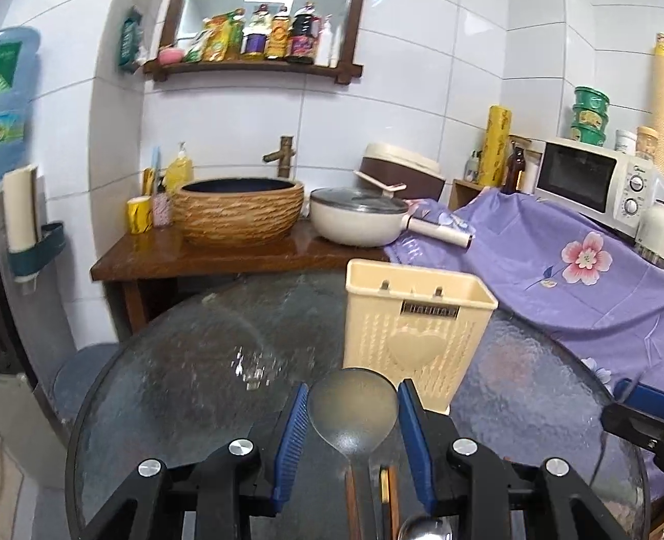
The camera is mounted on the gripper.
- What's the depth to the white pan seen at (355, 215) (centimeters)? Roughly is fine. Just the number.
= 78
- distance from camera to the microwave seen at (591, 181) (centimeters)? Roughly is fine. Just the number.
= 72
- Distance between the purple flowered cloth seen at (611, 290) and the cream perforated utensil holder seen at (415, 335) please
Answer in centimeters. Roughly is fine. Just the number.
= 69
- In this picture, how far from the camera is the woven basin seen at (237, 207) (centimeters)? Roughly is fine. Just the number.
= 71
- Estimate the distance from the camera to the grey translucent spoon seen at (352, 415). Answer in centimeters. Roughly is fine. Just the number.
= 11
